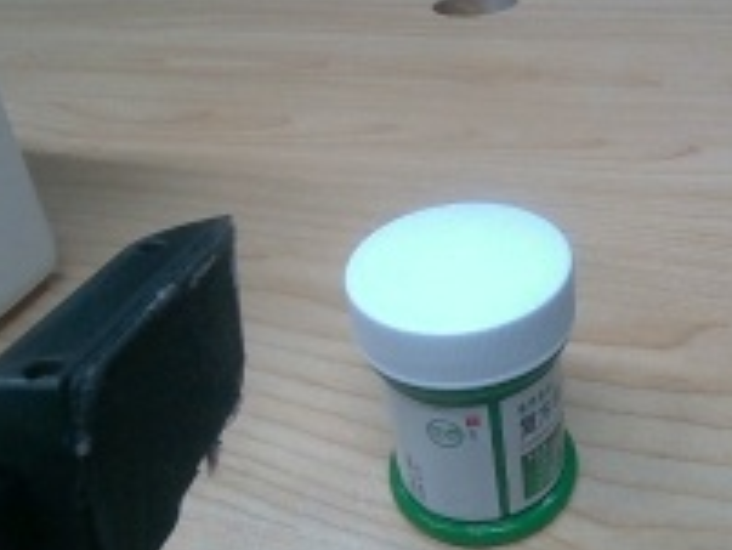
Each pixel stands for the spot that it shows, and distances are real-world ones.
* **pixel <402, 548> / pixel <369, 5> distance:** 37.3 centimeters
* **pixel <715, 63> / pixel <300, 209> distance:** 19.5 centimeters
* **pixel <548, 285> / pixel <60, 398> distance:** 8.5 centimeters
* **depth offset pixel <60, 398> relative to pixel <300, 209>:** -20.7 centimeters
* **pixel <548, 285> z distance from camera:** 13.2 centimeters
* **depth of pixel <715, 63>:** 32.6 centimeters
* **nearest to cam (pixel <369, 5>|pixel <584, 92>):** pixel <584, 92>
